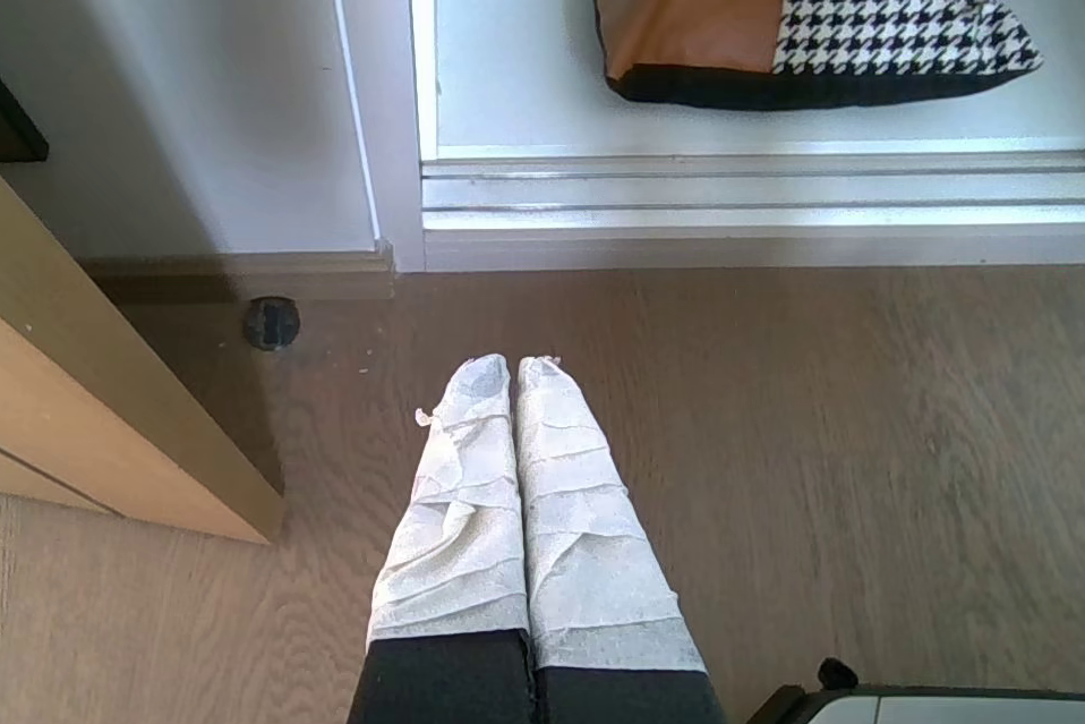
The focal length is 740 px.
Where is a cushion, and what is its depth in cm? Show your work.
Position in the image: (741, 54)
Edge pixels: (604, 54), (1039, 54)
Size in the image = 1039 − 604 = 435 px
Real size ≈ 40.5 cm
Depth = focal length × real size ÷ size in the image = 740 × 40.5 ÷ 435 = 68.9 cm
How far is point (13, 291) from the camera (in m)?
0.282
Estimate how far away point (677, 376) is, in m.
0.792
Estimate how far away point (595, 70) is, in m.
0.840
